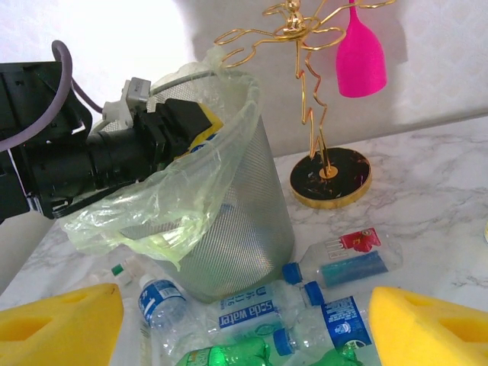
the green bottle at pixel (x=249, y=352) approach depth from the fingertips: 6.9 inches
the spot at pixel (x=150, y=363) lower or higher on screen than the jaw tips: lower
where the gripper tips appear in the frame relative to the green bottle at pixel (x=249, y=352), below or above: above
